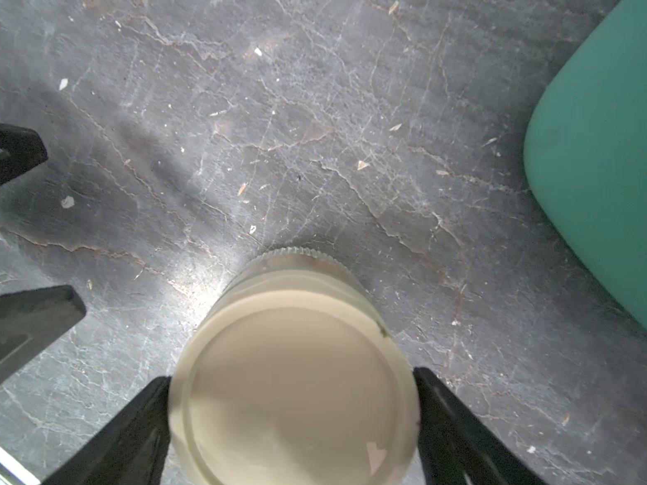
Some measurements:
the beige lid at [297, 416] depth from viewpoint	8 centimeters
